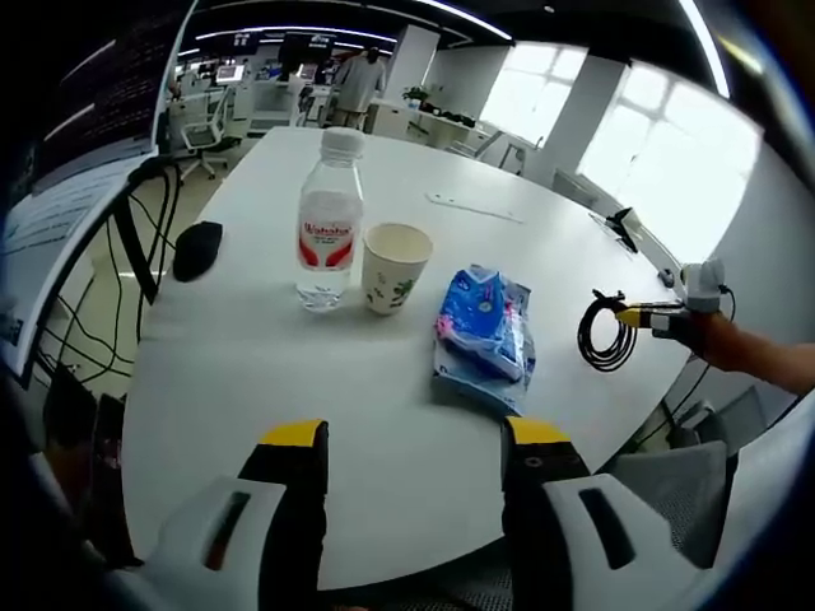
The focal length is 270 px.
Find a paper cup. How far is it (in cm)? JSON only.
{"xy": [394, 266], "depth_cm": 23.7}
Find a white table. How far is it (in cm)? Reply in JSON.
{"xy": [255, 369], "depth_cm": 20.6}
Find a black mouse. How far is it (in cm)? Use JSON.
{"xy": [196, 250], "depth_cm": 23.8}
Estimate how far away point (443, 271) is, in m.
0.39
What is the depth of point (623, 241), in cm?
127.5
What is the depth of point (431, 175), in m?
0.70
